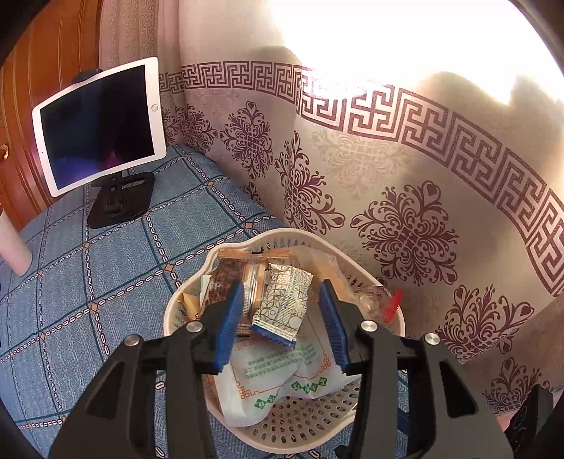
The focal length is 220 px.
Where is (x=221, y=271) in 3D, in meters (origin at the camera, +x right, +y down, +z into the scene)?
(-0.042, 0.029, 0.150)

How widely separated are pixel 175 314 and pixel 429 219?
0.248 metres

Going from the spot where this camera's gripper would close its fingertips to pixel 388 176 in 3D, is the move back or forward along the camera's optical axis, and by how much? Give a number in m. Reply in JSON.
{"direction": "forward", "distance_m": 0.054}

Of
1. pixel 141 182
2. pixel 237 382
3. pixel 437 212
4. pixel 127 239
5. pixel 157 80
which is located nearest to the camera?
pixel 237 382

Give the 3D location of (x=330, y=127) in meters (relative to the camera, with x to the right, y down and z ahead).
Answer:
(0.042, -0.086, 0.162)

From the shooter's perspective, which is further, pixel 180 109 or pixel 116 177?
pixel 180 109

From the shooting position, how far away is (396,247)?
9.09 inches

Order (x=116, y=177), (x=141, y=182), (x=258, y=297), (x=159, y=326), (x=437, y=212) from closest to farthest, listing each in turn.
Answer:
(x=258, y=297) → (x=437, y=212) → (x=159, y=326) → (x=116, y=177) → (x=141, y=182)

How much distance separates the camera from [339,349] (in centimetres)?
7.2

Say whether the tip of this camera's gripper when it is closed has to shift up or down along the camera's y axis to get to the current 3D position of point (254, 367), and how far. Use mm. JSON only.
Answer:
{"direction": "down", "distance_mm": 40}

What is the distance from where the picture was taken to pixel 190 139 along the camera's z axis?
17.81 inches

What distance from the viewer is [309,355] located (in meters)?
0.109

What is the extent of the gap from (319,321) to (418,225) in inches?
6.00

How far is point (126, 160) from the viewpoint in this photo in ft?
0.864

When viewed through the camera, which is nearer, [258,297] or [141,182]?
[258,297]

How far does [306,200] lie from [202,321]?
181mm

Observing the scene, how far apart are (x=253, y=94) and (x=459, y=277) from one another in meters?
0.366

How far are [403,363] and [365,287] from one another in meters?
0.120

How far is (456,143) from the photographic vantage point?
12.3cm

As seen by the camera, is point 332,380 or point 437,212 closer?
point 332,380

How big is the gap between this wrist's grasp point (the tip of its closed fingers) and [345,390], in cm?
10.5

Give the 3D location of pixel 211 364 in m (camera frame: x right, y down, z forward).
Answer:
(-0.023, 0.045, 0.062)

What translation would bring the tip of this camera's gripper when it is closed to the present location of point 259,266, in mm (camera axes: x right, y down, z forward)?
(-14, -11, 16)

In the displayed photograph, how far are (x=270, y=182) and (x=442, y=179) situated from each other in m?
0.255

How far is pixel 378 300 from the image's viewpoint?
0.522ft

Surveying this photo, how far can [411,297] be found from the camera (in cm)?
23.7

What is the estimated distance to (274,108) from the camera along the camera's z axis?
0.891 feet
